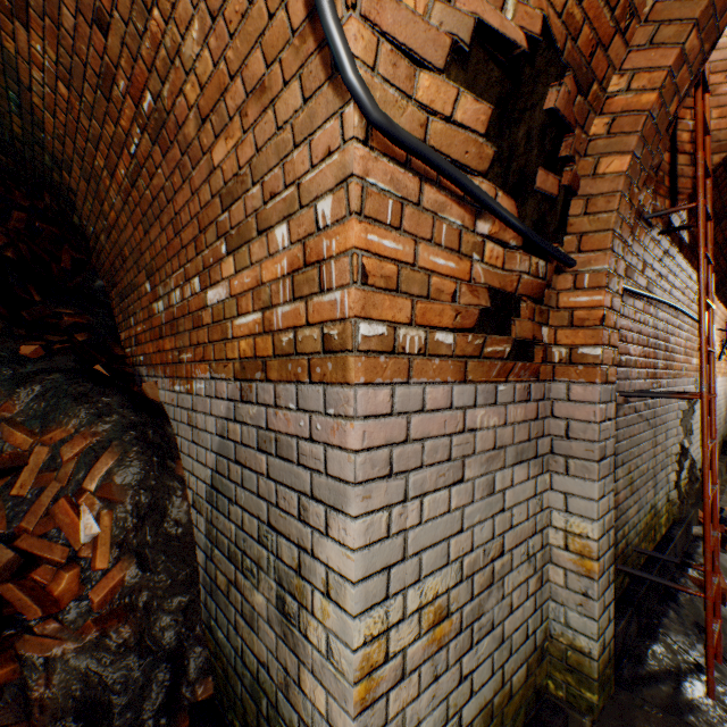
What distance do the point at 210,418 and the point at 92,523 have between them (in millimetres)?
933

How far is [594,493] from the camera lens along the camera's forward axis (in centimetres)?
171

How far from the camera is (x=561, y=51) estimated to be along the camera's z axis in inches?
55.7

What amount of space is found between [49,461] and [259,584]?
1647 mm

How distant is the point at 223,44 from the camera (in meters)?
1.30

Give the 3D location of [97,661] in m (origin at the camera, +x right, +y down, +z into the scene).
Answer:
(-1.24, 1.39, 1.69)

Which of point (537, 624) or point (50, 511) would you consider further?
point (50, 511)

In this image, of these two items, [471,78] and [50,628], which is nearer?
[471,78]

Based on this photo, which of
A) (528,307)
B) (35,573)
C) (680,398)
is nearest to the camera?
(528,307)

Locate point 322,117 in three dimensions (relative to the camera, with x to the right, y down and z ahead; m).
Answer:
(-0.12, -0.70, 1.04)

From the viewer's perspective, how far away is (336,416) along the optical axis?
1.07 metres

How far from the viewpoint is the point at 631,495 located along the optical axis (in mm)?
2906

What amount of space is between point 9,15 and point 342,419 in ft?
10.3

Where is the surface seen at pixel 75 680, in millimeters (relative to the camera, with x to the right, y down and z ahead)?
(-1279, 1410, 1614)

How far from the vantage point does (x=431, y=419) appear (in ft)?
4.03

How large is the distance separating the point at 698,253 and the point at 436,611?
2.69 meters

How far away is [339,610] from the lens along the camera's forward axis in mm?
1062

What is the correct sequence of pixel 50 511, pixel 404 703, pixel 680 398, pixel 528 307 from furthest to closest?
pixel 680 398 → pixel 50 511 → pixel 528 307 → pixel 404 703

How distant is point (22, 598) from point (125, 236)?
2511 millimetres

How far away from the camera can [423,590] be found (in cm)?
121

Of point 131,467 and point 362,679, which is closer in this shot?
point 362,679

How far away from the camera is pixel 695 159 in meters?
2.36

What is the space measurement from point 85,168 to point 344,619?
3649 millimetres
